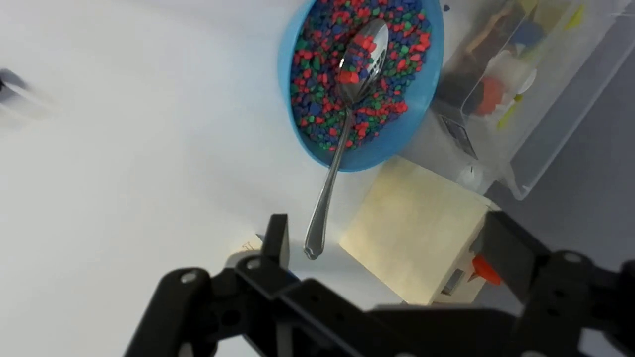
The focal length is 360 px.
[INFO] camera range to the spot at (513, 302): 57.2 cm.
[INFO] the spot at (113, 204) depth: 28.6 cm.
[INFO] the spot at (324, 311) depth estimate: 8.7 cm.
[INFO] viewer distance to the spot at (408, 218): 42.5 cm.
